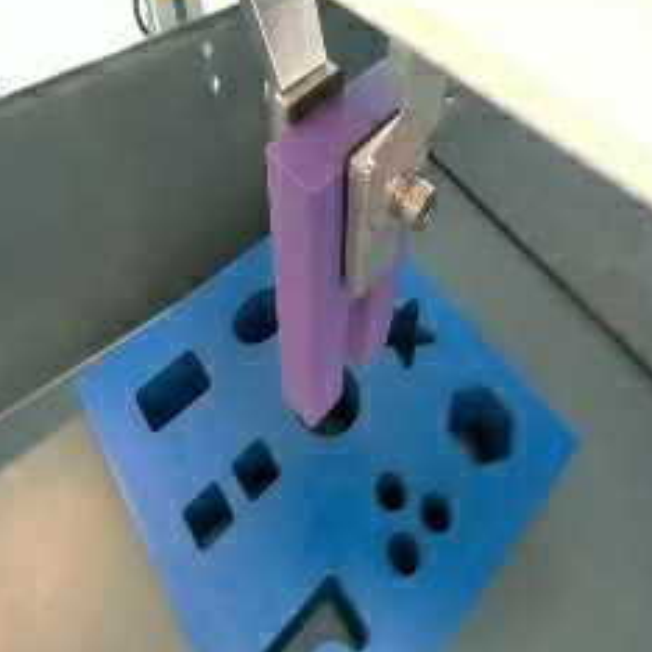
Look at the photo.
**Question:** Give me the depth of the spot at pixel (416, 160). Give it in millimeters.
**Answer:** 110

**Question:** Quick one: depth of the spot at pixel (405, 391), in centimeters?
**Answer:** 28.2

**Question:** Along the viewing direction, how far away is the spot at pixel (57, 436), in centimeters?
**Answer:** 31.1

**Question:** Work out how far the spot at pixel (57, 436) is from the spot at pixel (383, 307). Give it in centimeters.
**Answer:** 26.5

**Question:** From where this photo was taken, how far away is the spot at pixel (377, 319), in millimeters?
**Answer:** 181

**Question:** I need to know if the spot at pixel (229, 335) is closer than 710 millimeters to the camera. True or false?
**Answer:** True.

